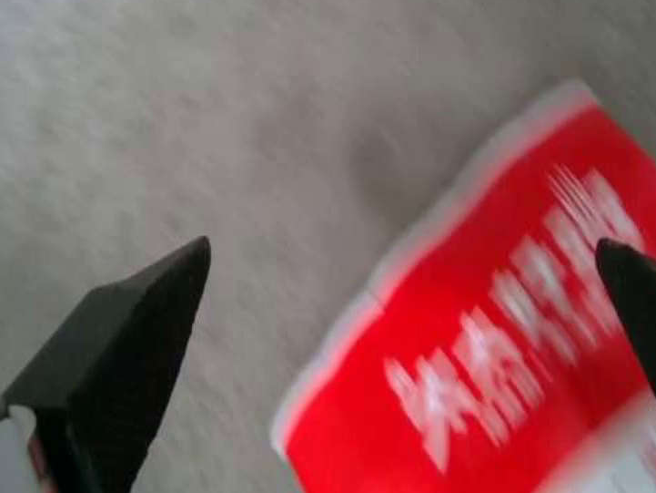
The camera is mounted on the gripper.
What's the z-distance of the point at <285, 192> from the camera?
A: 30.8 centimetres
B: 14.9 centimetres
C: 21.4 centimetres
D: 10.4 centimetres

C: 21.4 centimetres

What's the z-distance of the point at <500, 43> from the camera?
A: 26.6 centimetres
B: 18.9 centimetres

B: 18.9 centimetres

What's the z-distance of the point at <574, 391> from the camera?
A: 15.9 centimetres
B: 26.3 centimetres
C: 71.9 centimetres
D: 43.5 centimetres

A: 15.9 centimetres

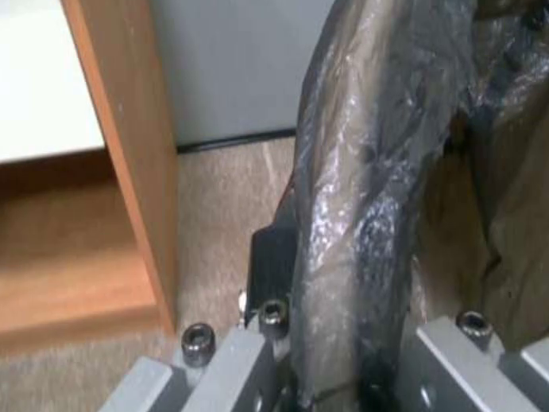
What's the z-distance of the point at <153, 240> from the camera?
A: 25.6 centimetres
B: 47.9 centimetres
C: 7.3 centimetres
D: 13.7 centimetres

B: 47.9 centimetres

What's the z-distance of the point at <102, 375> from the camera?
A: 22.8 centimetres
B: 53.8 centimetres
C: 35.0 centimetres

B: 53.8 centimetres

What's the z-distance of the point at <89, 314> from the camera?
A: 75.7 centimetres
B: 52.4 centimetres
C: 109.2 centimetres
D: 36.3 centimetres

B: 52.4 centimetres

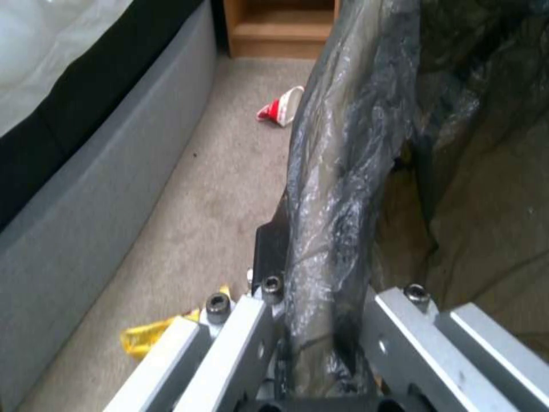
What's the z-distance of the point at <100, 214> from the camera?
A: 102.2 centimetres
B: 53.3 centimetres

B: 53.3 centimetres

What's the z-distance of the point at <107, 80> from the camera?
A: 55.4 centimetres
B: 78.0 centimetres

A: 55.4 centimetres

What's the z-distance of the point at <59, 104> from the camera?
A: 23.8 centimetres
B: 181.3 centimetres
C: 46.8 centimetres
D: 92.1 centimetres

C: 46.8 centimetres

